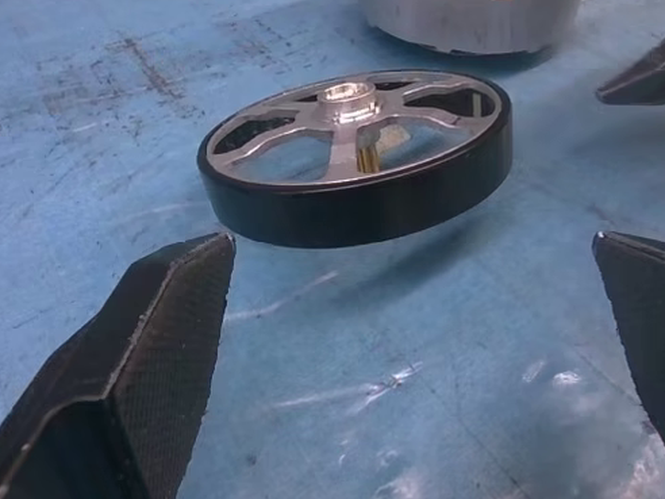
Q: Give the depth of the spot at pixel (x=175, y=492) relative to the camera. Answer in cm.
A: 7.6 cm
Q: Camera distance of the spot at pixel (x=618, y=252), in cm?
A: 9.3 cm
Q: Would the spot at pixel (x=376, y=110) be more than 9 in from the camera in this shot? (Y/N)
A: N
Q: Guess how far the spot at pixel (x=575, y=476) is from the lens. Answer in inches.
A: 4.1 in
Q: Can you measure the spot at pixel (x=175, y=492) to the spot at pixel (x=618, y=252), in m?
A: 0.082 m
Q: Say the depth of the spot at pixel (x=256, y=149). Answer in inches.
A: 5.5 in
